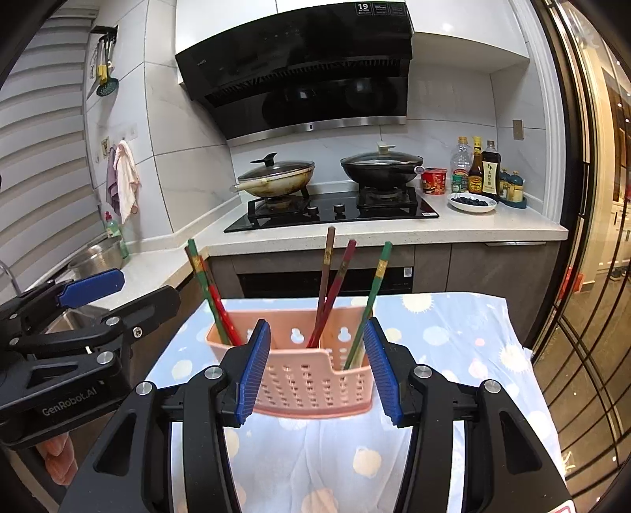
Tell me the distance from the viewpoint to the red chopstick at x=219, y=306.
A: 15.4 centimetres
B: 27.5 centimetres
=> B
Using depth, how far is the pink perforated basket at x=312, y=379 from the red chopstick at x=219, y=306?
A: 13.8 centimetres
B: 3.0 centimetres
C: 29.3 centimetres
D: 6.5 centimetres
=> A
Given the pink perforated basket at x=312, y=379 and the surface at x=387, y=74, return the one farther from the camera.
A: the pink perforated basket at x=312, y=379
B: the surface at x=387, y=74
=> B
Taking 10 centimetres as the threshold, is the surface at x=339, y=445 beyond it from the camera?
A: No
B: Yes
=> B
